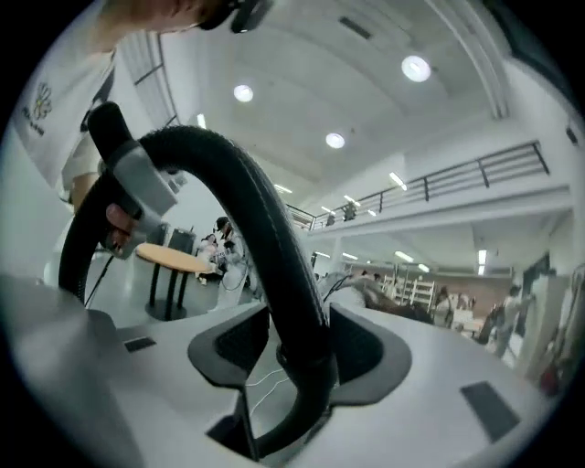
Query: How far back from the lens is the spot at (196,307)? Answer in a sentence.
Result: I'd say 5.9 ft.
Query: What's the z-distance of the spot at (417,212) from the camera? Answer in a sentence.
Result: It's about 7.4 ft away.
Query: Is the gap between the camera and the spot at (268,360) smaller than 3 ft? Write 1 for yes and 0 for no.
Result: 0
